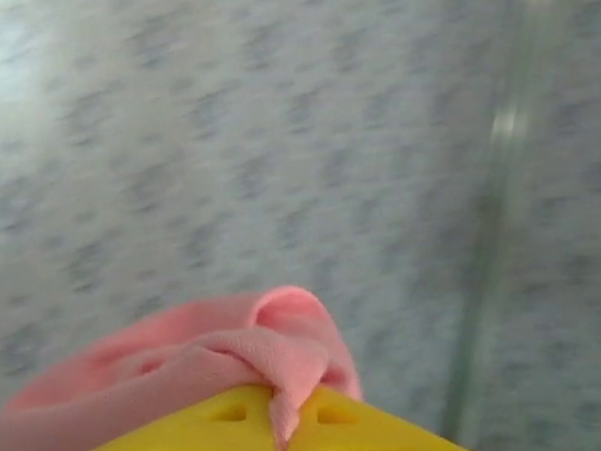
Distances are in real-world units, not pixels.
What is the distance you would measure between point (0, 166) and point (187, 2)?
0.208m

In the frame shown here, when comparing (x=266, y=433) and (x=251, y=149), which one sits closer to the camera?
(x=266, y=433)

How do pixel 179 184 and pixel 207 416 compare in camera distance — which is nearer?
pixel 207 416

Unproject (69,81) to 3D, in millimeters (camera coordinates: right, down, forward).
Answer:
(-185, -115, 460)

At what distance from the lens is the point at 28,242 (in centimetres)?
47.8

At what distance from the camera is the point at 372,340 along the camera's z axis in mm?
821

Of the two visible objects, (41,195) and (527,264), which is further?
(527,264)

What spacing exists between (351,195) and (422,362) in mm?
343

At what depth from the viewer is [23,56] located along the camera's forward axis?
434 mm

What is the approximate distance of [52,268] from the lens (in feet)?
1.633

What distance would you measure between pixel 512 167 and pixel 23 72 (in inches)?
26.71

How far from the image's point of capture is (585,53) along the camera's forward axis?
77.0 centimetres

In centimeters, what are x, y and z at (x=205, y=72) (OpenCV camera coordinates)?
(-8.7, -14.1, 53.8)

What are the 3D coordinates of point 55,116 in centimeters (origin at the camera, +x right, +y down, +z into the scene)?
(-19.6, -8.7, 46.2)

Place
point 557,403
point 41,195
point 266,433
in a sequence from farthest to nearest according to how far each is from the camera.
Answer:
point 557,403
point 41,195
point 266,433

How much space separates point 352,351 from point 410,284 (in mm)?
126

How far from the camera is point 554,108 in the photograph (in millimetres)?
812

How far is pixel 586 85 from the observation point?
775 mm

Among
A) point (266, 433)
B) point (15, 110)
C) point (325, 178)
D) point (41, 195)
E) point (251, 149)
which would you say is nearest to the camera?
point (266, 433)

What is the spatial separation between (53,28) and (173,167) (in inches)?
6.33

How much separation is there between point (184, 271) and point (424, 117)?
368mm

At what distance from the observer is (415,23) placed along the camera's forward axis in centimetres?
69.7

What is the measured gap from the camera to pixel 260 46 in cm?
56.8
